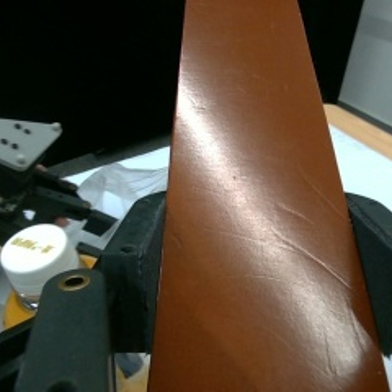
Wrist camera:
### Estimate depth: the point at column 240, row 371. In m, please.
0.068m

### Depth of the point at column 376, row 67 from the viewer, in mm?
1396mm

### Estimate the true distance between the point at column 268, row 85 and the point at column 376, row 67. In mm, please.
1534mm

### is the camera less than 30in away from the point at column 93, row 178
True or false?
true

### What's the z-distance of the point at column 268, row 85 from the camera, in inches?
5.1in

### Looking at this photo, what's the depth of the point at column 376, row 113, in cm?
148.7cm

